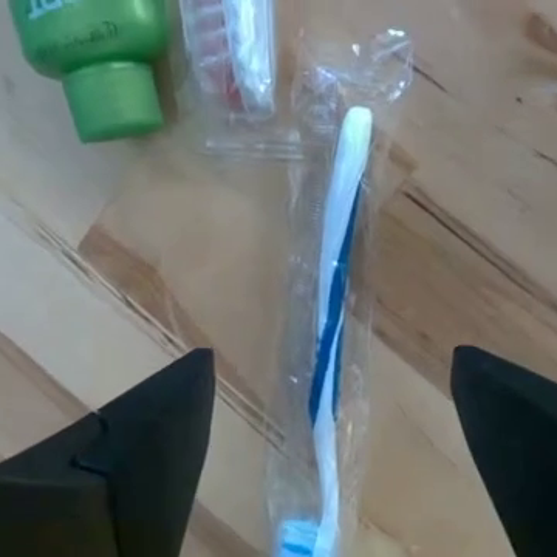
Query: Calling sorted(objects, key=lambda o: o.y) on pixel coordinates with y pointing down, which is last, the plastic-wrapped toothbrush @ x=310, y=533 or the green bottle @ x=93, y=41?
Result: the plastic-wrapped toothbrush
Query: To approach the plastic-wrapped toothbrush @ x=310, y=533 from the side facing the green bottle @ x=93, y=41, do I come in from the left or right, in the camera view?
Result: left
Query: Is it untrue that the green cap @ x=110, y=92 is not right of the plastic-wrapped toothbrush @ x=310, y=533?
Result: no
